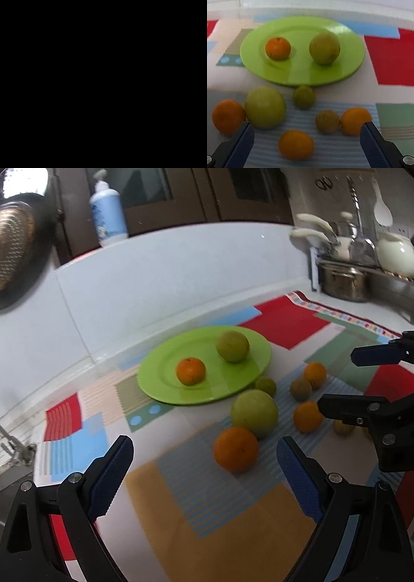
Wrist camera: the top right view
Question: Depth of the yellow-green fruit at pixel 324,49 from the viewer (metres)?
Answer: About 0.259 m.

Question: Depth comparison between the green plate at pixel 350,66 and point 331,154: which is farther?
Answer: The green plate at pixel 350,66.

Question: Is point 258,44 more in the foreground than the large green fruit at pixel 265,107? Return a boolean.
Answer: False

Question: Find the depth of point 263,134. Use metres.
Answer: About 0.198 m.

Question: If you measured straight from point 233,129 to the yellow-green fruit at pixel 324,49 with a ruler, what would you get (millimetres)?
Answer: About 167 mm.

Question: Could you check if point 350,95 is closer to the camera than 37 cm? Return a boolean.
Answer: True

